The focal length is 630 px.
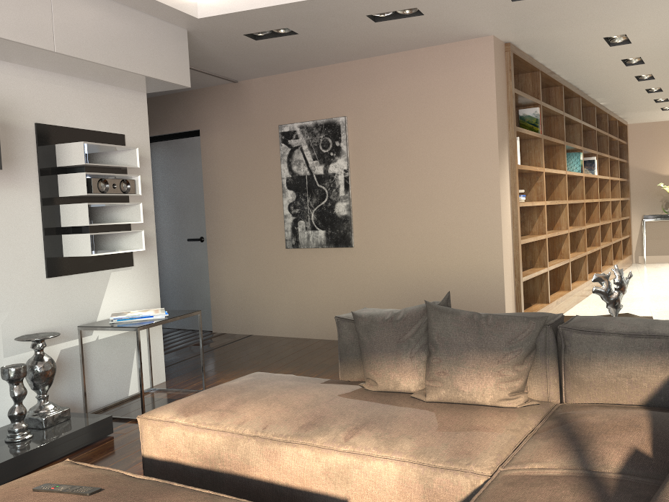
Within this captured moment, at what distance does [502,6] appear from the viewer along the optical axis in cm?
414

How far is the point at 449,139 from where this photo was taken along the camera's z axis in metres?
5.11

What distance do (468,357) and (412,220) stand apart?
3.06m

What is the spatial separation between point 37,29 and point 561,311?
203 inches

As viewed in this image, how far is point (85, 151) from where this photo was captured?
4327 mm

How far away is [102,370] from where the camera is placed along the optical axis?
4.30 m

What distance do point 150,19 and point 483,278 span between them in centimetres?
305

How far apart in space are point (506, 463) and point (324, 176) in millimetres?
4161

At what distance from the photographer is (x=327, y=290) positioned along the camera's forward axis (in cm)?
591

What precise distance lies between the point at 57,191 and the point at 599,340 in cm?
321

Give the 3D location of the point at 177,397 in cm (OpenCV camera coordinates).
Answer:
(-103, 97, 439)

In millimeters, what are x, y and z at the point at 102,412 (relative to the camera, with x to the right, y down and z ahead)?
(-1436, 1005, 4158)

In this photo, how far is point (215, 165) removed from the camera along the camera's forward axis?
6.56 m

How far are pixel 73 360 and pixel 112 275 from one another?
0.60 meters

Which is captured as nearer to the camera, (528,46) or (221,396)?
(221,396)

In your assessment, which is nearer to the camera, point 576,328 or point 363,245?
point 576,328

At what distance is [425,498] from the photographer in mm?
1958

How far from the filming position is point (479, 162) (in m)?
4.98

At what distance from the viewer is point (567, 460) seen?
5.86ft

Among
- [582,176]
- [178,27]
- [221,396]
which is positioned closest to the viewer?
[221,396]

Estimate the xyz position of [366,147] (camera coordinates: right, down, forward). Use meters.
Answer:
(0.28, -0.91, 5.56)

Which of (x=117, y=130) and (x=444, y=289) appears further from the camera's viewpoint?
(x=444, y=289)

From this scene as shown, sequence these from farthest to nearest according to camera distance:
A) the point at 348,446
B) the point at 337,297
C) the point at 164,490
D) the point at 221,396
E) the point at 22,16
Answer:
the point at 337,297 > the point at 22,16 > the point at 221,396 > the point at 348,446 > the point at 164,490
